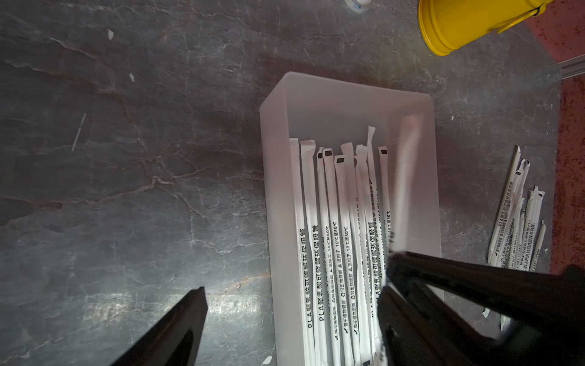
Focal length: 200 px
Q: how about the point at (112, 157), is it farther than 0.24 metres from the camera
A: No
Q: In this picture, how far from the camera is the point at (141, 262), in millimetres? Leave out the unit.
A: 155
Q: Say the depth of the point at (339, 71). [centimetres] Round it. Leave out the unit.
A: 24
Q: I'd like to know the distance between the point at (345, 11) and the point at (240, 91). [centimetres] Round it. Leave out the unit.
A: 17
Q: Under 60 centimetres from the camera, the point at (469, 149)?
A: Yes
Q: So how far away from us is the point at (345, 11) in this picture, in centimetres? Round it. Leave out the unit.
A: 24
